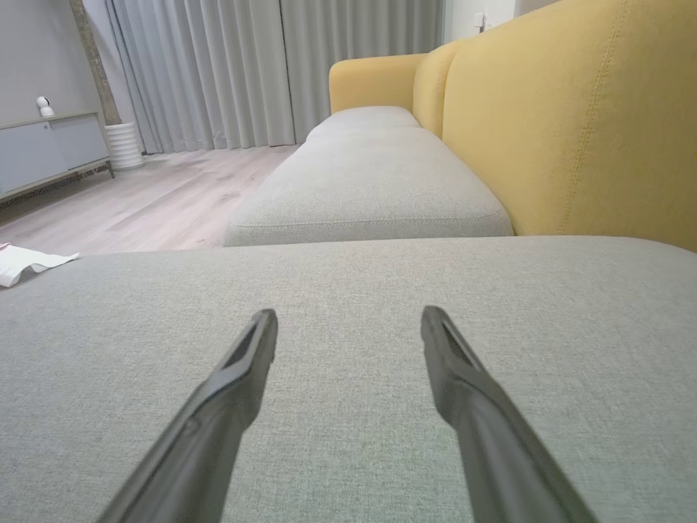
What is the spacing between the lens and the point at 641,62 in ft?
1.525

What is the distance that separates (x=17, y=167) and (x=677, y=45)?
114.14 inches

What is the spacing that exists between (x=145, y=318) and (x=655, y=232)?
0.698m

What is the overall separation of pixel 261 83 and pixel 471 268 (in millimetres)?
3836

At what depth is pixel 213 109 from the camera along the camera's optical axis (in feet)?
12.355

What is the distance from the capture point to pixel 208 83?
3.657 meters

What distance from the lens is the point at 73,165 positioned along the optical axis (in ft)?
8.294

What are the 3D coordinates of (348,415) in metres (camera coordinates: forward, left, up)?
(0.209, 0.000, -0.093)

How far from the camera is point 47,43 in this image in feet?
9.031

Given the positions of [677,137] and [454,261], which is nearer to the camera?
[454,261]

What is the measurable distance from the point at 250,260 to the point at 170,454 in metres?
0.370

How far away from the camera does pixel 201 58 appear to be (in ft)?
11.682

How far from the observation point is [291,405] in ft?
0.712

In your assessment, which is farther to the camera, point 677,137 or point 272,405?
point 677,137

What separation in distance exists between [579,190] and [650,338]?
1.162 feet

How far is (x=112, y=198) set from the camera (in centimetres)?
231.2

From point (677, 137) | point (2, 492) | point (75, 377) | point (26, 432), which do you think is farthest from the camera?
point (677, 137)

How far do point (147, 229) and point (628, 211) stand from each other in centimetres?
182.9

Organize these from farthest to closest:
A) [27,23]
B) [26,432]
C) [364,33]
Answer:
[364,33], [27,23], [26,432]

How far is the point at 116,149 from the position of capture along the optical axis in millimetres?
3099

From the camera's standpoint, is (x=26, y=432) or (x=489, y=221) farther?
(x=489, y=221)

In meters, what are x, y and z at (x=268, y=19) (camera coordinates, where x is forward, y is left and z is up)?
(3.395, 0.729, 2.211)

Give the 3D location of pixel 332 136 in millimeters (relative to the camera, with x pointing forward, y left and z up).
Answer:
(1387, 60, 467)
